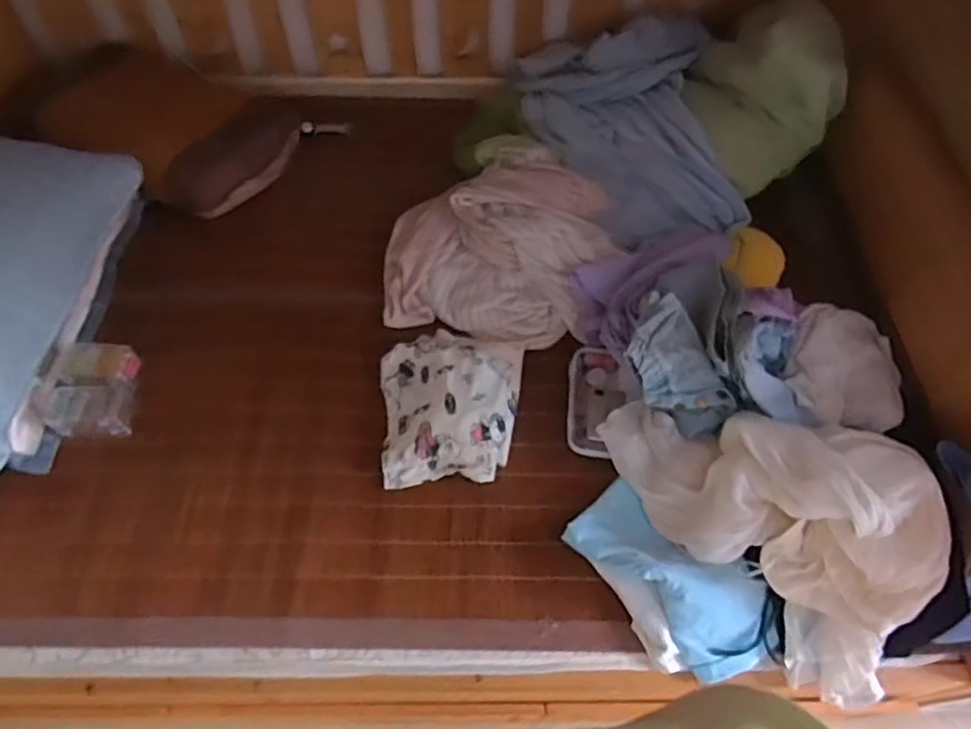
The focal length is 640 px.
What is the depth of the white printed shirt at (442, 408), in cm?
115.7
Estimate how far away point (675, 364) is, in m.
1.038
